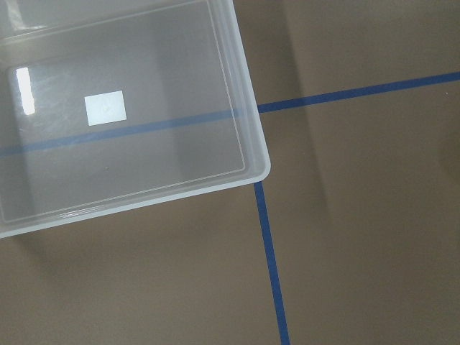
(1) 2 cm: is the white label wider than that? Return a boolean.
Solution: true
